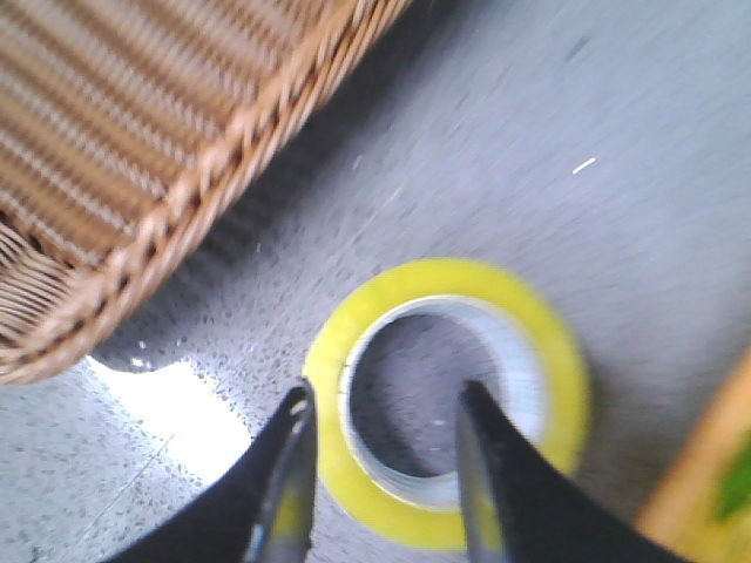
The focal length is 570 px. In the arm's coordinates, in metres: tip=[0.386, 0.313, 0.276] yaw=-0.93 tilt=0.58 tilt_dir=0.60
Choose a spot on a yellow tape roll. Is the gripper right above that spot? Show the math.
Yellow tape roll: at (413, 510)
Going straight down, the gripper lands at: (373, 411)
Offset right in the image ≈ 0.013 m
Offset up in the image ≈ -0.036 m
Image right, in the arm's axes = (cos(yaw), sin(yaw)) = (cos(-0.93), sin(-0.93)) = (0.598, -0.802)
Image up, in the arm's axes = (-sin(yaw), cos(yaw)) = (0.802, 0.598)
Move = offset right · image right + offset up · image up = 0.013 · (0.598, -0.802) + (-0.036) · (0.802, 0.598) = (-0.021, -0.032) m
New position = tip + move = (0.386, 0.313) + (-0.021, -0.032) = (0.365, 0.281) m
Length of the move = √((-0.021)² + (-0.032)²) = 0.038 m
Lined up (within 0.02 m)? 0.038 ≥ 0.02, so no
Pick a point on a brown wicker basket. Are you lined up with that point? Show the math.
Brown wicker basket: at (144, 108)
Going straight down, the gripper lands at: (373, 411)
Offset right in the image ≈ -0.100 m
Offset up in the image ≈ 0.137 m
Image right, in the arm's axes = (cos(yaw), sin(yaw)) = (cos(-0.93), sin(-0.93)) = (0.598, -0.802)
Image up, in the arm's axes = (-sin(yaw), cos(yaw)) = (0.802, 0.598)
Move = offset right · image right + offset up · image up = -0.100 · (0.598, -0.802) + 0.137 · (0.802, 0.598) = (0.050, 0.162) m
New position = tip + move = (0.386, 0.313) + (0.050, 0.162) = (0.436, 0.475) m
Length of the move = √(0.050² + 0.162²) = 0.170 m
Lined up (within 0.02 m)? 0.170 ≥ 0.02, so no
